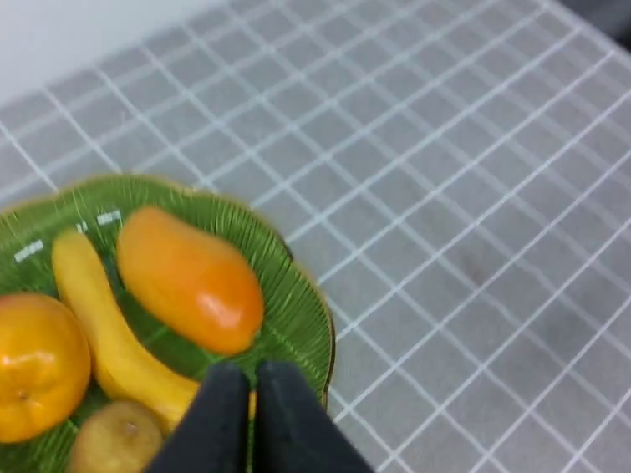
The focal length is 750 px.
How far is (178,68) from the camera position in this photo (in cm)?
63.0

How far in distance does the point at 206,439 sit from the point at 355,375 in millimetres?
421

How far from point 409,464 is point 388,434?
2.2 centimetres

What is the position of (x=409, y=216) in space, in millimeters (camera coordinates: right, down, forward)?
(72, -15, 592)

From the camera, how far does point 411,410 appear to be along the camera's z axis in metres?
0.498

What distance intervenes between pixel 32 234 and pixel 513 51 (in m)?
0.484

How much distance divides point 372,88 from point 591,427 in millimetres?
322

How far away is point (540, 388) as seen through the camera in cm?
52.9

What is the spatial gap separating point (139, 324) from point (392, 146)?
266mm

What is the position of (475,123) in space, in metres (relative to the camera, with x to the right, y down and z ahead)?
(0.136, -0.098, 0.668)

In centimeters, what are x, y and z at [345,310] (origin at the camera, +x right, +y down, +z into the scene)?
(2.1, 5.2, 53.1)

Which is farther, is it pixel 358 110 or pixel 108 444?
pixel 358 110

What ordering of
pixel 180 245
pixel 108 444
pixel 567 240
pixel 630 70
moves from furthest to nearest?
pixel 630 70, pixel 567 240, pixel 180 245, pixel 108 444

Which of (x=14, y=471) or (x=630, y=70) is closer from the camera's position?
(x=14, y=471)

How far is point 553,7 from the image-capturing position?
78.9cm

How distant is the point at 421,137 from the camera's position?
645 millimetres

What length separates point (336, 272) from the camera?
1.800 feet

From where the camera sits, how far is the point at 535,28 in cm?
76.3

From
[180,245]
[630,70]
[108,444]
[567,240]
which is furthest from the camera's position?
[630,70]

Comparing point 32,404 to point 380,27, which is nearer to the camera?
point 32,404

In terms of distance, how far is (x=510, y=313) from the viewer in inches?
22.07

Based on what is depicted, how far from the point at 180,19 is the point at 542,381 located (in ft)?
1.371

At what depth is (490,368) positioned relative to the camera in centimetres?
52.9
